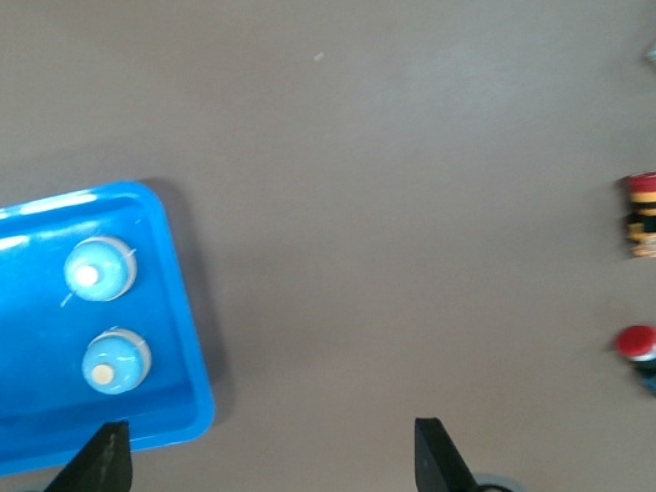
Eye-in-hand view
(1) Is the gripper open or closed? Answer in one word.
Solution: Open
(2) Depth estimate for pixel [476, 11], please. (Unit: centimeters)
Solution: Somewhere near 44.9 cm.
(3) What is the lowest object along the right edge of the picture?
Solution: A small item with a round red top
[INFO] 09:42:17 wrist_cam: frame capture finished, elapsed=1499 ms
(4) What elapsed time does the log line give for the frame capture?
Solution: The log line gives an elapsed time of 1499 ms.
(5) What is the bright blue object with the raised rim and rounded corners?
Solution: It is a shallow plastic tray.
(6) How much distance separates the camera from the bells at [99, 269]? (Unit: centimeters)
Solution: 43.6 cm or so.
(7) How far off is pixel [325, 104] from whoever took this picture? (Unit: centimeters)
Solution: Looks like 45.8 cm.
